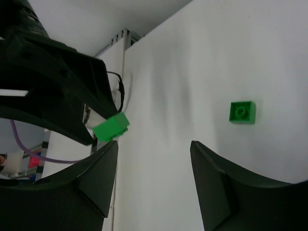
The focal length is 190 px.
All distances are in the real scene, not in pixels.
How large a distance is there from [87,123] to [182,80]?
0.263 m

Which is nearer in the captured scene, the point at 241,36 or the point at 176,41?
the point at 241,36

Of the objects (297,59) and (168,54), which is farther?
(168,54)

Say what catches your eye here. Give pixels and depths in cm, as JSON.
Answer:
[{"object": "green lego", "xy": [111, 127], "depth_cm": 21.3}]

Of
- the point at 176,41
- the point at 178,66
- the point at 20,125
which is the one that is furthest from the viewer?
the point at 20,125

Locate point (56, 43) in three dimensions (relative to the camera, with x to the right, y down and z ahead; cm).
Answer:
(-9.7, -7.1, 18.0)

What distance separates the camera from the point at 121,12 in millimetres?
602

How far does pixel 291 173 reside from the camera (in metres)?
0.240

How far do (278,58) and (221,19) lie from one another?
15.7cm

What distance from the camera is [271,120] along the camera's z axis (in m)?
0.273

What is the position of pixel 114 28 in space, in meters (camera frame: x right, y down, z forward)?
(-0.151, -0.315, 0.664)

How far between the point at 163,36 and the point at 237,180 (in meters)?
0.498

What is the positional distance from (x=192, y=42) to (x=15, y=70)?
35.1 centimetres

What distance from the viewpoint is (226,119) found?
32.1 centimetres

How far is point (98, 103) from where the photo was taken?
0.675ft

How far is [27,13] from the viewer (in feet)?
0.686

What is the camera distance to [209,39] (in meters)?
0.395

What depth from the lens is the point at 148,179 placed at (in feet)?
1.315
